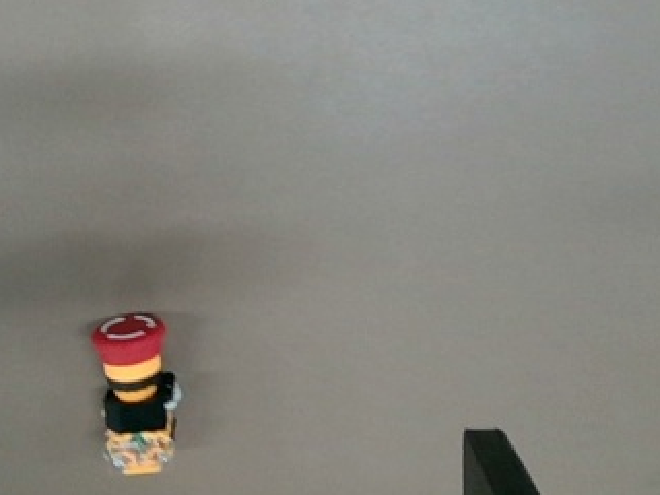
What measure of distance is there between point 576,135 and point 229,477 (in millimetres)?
268

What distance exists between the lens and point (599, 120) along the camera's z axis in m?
0.434

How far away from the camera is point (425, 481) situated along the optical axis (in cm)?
47.4

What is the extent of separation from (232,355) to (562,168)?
20.6 centimetres

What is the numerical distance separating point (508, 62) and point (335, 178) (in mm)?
110

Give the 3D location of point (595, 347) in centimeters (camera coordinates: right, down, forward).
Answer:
(14.8, 5.5, 46.6)

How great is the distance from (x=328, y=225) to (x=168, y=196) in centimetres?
8.7

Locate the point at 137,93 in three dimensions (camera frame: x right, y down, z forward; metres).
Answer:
(-0.100, -0.079, 0.403)

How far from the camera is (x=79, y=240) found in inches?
16.45

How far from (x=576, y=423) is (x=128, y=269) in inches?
10.51

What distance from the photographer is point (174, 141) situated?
411 millimetres

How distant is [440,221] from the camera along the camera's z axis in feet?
1.435

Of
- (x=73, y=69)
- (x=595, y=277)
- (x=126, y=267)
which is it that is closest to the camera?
(x=73, y=69)

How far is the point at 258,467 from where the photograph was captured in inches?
18.12

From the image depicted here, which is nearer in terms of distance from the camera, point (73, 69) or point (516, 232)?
point (73, 69)

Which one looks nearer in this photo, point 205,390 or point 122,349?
point 122,349

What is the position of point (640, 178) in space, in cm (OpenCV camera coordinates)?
(16.9, -3.9, 44.4)

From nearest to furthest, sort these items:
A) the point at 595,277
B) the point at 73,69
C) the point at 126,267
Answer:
the point at 73,69 < the point at 126,267 < the point at 595,277

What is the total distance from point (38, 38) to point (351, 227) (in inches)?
7.53

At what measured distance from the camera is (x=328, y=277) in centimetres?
43.8

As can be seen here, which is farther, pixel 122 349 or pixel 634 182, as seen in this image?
pixel 634 182

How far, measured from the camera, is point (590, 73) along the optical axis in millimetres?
427

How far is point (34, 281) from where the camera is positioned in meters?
0.420
